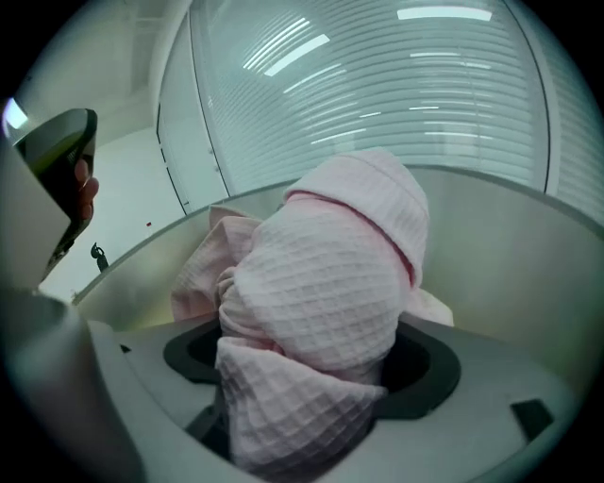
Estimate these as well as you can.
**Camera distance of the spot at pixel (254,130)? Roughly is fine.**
approx. 41 centimeters

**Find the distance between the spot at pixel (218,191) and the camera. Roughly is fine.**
approx. 76 centimeters

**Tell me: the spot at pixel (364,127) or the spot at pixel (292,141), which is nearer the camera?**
the spot at pixel (364,127)

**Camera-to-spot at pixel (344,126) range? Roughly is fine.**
approx. 26 centimeters

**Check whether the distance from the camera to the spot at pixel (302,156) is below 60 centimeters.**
yes

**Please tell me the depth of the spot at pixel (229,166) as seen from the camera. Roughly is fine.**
approx. 60 centimeters

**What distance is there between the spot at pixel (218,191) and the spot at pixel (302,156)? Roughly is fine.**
approx. 65 centimeters

